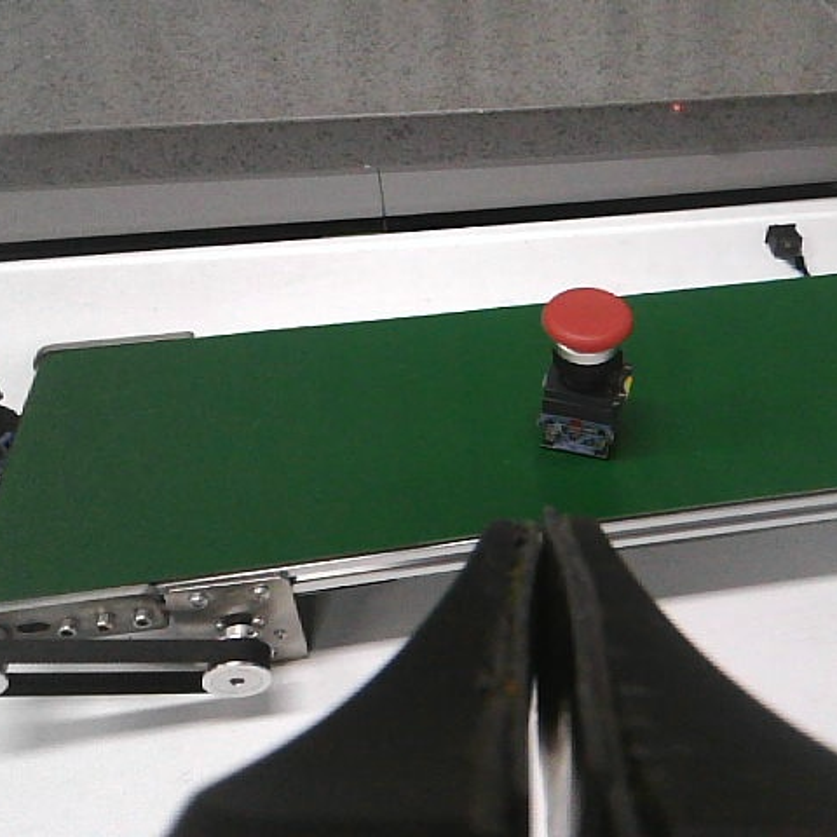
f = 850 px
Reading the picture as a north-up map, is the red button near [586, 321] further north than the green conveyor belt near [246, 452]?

Yes

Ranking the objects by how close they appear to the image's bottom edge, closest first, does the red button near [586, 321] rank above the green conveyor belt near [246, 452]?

No

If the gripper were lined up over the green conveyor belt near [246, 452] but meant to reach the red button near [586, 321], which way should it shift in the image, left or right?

Right

